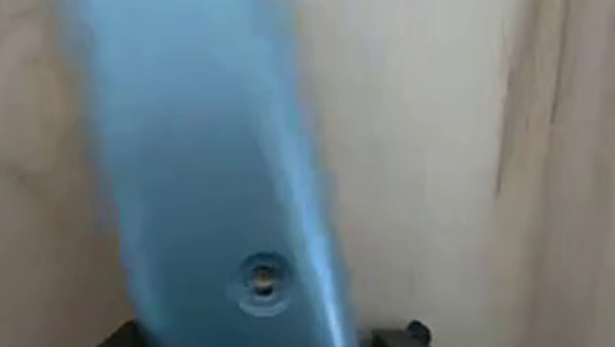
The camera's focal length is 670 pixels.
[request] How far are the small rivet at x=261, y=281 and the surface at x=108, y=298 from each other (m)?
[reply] 0.027
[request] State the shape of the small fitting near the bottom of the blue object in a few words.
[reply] Round, with concentric rings
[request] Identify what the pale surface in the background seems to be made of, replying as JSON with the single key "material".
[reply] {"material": "wood"}
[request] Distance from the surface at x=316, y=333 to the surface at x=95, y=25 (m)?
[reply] 0.049
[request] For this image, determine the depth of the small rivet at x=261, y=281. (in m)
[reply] 0.089
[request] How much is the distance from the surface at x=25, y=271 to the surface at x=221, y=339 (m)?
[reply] 0.034
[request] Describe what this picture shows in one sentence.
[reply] A blurry close-up shows a long, glossy blue object with a small ringed fitting near its lower end, in front of a pale wood-grain surface, with dark gripper parts at the bottom edge.
